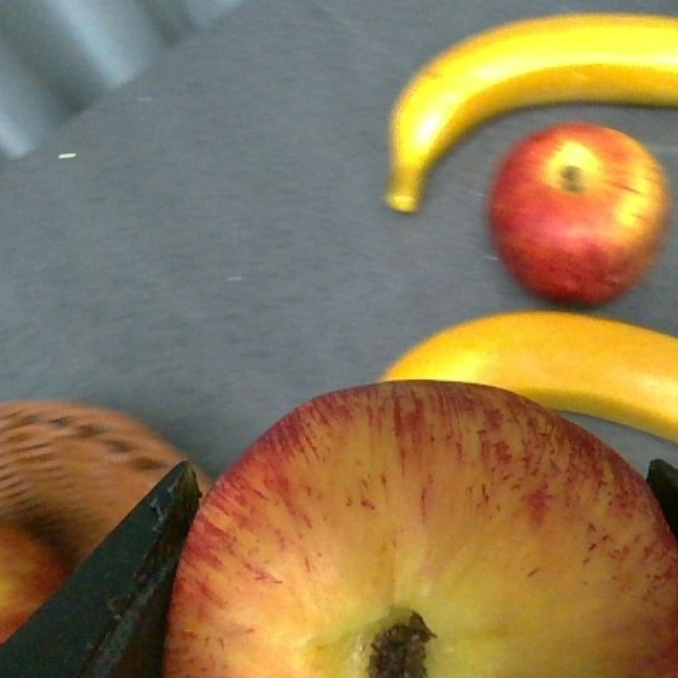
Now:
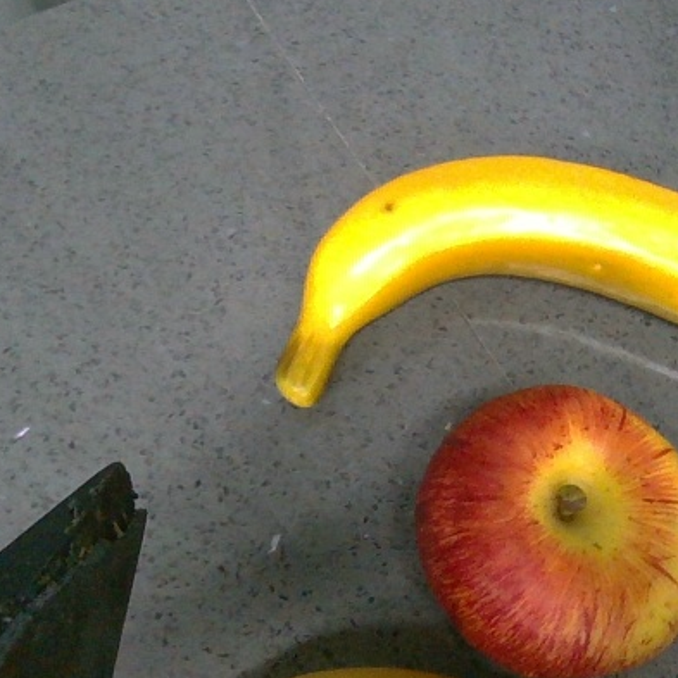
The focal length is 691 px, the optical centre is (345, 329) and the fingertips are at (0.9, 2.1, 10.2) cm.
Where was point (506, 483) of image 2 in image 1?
[528, 172]
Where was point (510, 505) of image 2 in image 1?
[532, 182]
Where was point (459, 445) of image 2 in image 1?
[501, 168]
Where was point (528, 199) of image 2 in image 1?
[526, 45]
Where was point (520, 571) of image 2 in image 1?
[545, 212]
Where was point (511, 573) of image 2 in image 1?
[541, 214]
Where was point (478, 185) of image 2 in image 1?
[491, 46]
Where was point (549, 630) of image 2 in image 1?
[568, 235]
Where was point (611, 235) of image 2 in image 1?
[585, 52]
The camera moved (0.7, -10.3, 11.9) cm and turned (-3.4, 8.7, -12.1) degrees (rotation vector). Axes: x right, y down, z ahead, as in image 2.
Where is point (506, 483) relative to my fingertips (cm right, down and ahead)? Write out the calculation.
Same point in image 1: (528, 172)
Lens distortion: small
Corrected for the turn = (528, 172) rotated by (3.4, -8.7, 12.1) degrees = (454, 165)
Shift in y = 165 - 483 = -318 px
Pixels from centre = 165 - 329 = -164 px
Depth = (focal length * move down - pixels from centre * move ahead) / shift = (691 * (-10.3) - (-164) * 11.9) / (-318) = (-7117.3 - (-1951.6)) / (-318) = -5165.7 / (-318) = 16.2 cm
Right of the camera = (x - centre x) * depth / focal length = (506 - 345) * 16.2 / 691 = 3.8 cm
Down from the camera = (y - centre y) * depth / focal length = (483 - 329) * 16.2 / 691 = 3.6 cm
From the fingertips = (right, down, depth) - fingertips = (3.8, 3.6, 16.2) - (0.9, 2.1, 10.2) = (2.9, 1.5, 6.0) cm
Between the fingers? no
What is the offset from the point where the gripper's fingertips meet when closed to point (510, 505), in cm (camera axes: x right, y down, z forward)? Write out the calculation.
Same point in image 1: (532, 182)
Lens distortion: small
Corrected for the turn = (532, 182) rotated by (3.4, -8.7, 12.1) degrees = (455, 175)
Shift in y = 175 - 505 = -330 px
Pixels from centre = 175 - 329 = -154 px
Depth = (focal length * move down - pixels from centre * move ahead) / shift = (691 * (-10.3) - (-154) * 11.9) / (-330) = (-7117.3 - (-1832.6)) / (-330) = -5284.7 / (-330) = 16.0 cm
Right of the camera = (x - centre x) * depth / focal length = (510 - 345) * 16.0 / 691 = 3.8 cm
Down from the camera = (y - centre y) * depth / focal length = (505 - 329) * 16.0 / 691 = 4.1 cm
From the fingertips = (right, down, depth) - fingertips = (3.8, 4.1, 16.0) - (0.9, 2.1, 10.2) = (2.9, 2.0, 5.8) cm
Between the fingers? no
